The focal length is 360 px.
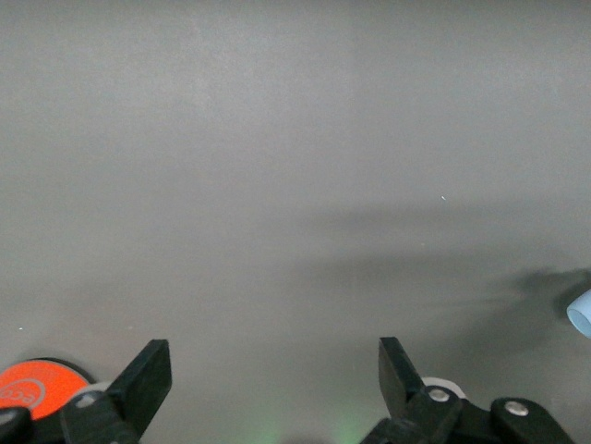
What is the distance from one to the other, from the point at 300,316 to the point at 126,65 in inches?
17.82

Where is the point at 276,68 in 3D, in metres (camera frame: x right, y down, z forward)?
(-0.030, -0.216, 0.492)

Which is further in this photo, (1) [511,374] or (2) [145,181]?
(1) [511,374]

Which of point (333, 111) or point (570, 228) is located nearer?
point (333, 111)

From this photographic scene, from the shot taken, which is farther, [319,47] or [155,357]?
[319,47]

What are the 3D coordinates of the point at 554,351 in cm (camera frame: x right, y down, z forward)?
(43.8, 21.5, 60.6)

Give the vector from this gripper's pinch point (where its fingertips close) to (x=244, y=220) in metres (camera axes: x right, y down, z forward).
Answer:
(-0.072, -0.070, 0.382)

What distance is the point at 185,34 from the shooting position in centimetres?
48.1

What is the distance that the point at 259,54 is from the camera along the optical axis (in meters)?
0.487

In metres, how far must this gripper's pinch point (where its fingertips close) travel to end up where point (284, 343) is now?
0.457

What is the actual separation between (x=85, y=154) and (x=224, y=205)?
0.707 feet

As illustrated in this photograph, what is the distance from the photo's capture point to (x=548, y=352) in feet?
1.989

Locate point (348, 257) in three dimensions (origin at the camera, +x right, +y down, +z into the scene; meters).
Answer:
(0.079, 0.049, 0.563)

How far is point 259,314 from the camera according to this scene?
0.586 m

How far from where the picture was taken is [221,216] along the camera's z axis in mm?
545

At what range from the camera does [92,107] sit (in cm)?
50.5

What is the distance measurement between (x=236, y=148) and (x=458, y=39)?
340 millimetres

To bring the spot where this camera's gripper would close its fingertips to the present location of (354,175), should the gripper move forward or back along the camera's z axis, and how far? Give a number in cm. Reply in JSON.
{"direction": "forward", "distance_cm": 36.5}

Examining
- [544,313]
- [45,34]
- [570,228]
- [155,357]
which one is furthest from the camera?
[544,313]

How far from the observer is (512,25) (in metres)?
0.479

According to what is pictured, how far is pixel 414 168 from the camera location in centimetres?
52.8

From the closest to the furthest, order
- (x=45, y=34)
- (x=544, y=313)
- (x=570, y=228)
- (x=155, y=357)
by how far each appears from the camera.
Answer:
(x=155, y=357) → (x=45, y=34) → (x=570, y=228) → (x=544, y=313)

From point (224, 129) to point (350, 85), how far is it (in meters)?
0.188

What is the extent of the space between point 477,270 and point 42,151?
68.7 cm

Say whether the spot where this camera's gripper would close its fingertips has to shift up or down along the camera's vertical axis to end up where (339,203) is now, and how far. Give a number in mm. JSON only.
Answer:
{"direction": "up", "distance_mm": 97}

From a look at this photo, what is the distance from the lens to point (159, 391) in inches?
5.51

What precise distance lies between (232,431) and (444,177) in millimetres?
572
